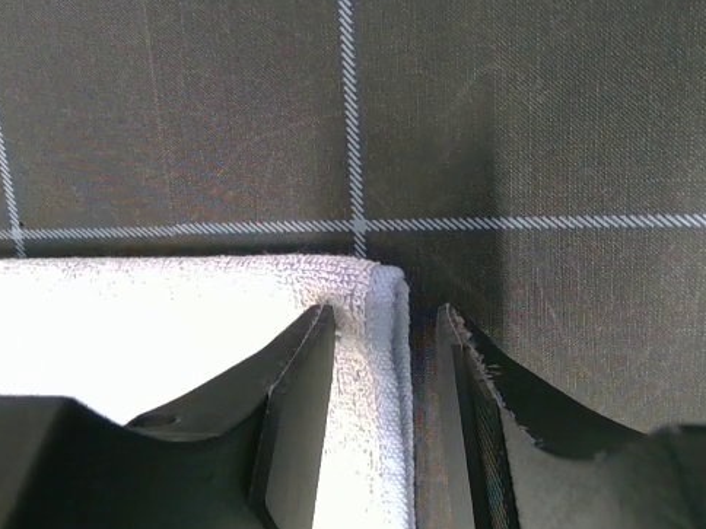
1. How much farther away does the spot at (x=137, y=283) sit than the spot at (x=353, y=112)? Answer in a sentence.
The spot at (x=137, y=283) is farther from the camera than the spot at (x=353, y=112) by 2.2 centimetres.
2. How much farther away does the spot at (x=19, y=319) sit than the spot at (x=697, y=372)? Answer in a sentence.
The spot at (x=19, y=319) is farther from the camera than the spot at (x=697, y=372) by 4.4 centimetres.
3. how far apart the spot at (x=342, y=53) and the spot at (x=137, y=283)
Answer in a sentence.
Going straight from the spot at (x=342, y=53) to the spot at (x=137, y=283) covers 8.6 centimetres.
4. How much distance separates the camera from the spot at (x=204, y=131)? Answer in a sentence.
From the viewpoint of this photo, the spot at (x=204, y=131) is 15.7 centimetres away.
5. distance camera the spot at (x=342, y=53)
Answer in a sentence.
As far as I can tell, the spot at (x=342, y=53) is 14.2 centimetres from the camera.
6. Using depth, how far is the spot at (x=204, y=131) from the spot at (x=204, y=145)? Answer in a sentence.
The estimated distance from the spot at (x=204, y=145) to the spot at (x=204, y=131) is 0.4 centimetres.
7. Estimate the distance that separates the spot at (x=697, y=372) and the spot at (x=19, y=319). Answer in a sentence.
A straight line from the spot at (x=697, y=372) to the spot at (x=19, y=319) would be 19.3 centimetres long.
